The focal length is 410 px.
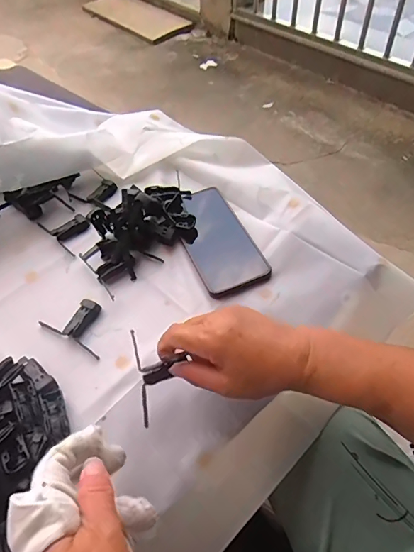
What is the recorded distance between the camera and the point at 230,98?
1.704 m

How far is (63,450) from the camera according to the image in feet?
0.935

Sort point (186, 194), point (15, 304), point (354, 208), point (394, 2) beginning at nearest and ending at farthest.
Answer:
point (15, 304)
point (186, 194)
point (354, 208)
point (394, 2)

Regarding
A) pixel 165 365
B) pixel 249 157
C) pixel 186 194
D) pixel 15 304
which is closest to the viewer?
pixel 165 365

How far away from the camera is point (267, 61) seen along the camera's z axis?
2006 millimetres

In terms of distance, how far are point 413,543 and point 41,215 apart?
1.827 feet

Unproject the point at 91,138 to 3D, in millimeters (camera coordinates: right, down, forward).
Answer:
(-157, -187, 560)

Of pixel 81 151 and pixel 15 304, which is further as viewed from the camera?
pixel 81 151

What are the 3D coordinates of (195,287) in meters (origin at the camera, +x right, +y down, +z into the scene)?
(-0.013, 0.013, 0.468)

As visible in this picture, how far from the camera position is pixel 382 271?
458mm

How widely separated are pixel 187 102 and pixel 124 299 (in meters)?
1.494

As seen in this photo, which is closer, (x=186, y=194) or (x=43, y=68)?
(x=186, y=194)

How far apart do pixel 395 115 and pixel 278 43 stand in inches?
26.89

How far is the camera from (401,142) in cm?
151.8

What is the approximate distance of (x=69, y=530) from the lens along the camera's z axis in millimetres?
237

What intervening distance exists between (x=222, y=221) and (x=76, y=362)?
0.246 meters

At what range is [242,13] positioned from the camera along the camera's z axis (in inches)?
77.35

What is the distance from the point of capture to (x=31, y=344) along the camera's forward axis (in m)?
0.436

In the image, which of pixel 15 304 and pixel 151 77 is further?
pixel 151 77

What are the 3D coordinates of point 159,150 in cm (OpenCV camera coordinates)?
(-6.8, -17.8, 58.2)

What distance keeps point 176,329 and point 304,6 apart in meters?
1.877

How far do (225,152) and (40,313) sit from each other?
0.344m

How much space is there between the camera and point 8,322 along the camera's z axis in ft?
1.505
